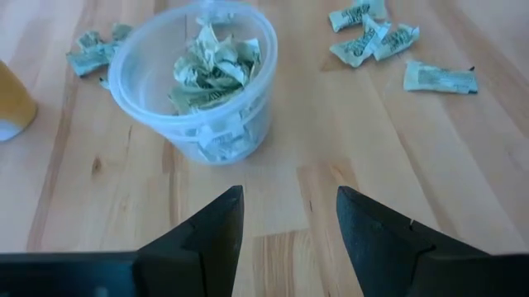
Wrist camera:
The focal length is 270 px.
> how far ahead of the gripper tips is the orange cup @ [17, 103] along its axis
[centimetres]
15.2
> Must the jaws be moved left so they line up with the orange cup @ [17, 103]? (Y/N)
Y.
